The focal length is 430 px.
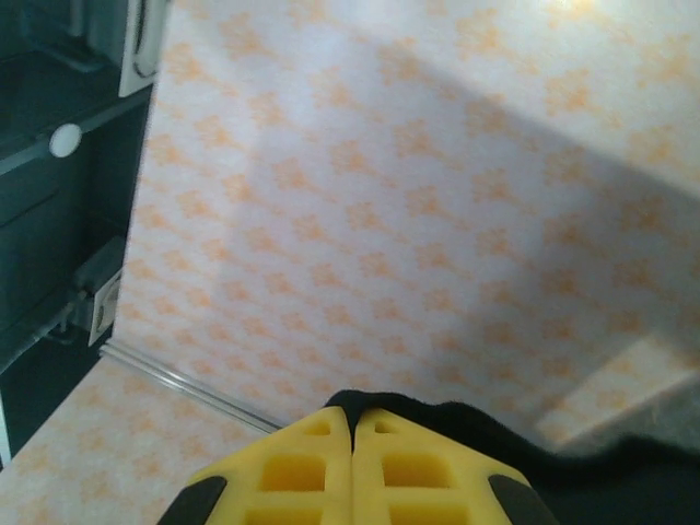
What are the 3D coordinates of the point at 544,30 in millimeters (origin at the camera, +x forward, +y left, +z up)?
(450, -202, 243)

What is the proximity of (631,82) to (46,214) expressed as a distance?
3.96 m

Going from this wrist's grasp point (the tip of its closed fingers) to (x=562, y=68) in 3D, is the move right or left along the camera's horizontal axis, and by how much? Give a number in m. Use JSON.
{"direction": "right", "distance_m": 0.229}

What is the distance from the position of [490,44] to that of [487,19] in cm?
2.6

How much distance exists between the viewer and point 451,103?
515 millimetres

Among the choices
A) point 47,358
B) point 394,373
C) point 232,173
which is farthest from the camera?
point 47,358

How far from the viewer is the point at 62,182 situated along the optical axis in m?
3.31

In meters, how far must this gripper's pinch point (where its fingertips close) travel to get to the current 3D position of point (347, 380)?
0.82

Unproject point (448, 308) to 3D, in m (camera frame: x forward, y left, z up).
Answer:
(0.714, -0.158, -0.084)

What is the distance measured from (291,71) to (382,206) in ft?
0.71

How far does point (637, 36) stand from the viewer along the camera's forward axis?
436 mm

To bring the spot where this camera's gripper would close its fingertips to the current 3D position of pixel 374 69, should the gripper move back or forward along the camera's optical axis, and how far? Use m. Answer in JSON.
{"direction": "forward", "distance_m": 0.418}

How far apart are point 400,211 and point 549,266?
0.23 m

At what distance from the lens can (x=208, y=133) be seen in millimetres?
604

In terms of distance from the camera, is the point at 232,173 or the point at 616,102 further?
the point at 232,173

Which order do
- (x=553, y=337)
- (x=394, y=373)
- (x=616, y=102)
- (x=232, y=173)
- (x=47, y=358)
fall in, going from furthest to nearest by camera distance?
1. (x=47, y=358)
2. (x=394, y=373)
3. (x=553, y=337)
4. (x=232, y=173)
5. (x=616, y=102)

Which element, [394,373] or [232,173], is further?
[394,373]

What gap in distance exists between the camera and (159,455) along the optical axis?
34.95 inches

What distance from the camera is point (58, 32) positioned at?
232.7 centimetres

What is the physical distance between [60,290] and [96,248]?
1.504 ft

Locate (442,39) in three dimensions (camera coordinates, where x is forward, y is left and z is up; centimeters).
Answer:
(47.6, -9.8, 24.5)

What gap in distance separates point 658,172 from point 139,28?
250.9 centimetres

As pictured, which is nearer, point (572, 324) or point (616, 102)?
point (616, 102)

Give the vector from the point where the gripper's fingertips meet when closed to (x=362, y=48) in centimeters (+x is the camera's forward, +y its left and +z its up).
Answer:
(40.6, -0.9, 28.2)

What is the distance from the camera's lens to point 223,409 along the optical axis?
1.00 m

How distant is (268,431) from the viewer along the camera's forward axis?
102.0 cm

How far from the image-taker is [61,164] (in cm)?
319.8
